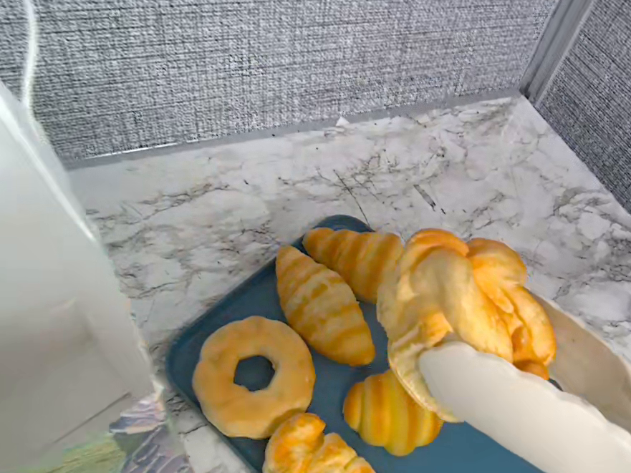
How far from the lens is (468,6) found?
694 millimetres

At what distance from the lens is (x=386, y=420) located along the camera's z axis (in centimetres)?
38.7

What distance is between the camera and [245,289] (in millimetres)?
492

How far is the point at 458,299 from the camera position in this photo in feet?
0.61

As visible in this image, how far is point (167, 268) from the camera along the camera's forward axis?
0.51 metres

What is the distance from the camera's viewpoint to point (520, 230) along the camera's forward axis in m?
0.61

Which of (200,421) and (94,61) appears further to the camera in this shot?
(94,61)

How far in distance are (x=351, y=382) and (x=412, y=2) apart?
18.88 inches

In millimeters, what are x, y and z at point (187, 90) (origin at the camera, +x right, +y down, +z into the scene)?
(-150, -160, 613)

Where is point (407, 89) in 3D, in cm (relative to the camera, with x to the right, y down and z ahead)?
(14.7, -20.9, 75.4)

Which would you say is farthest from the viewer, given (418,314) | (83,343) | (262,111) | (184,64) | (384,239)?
(262,111)

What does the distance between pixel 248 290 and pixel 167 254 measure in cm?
9.5

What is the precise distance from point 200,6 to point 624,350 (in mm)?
594

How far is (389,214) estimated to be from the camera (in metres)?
0.59

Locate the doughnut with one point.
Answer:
(253, 376)

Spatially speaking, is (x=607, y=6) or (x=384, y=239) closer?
(x=384, y=239)

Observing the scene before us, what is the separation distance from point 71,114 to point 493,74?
625 mm

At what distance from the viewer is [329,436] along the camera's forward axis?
1.229 feet
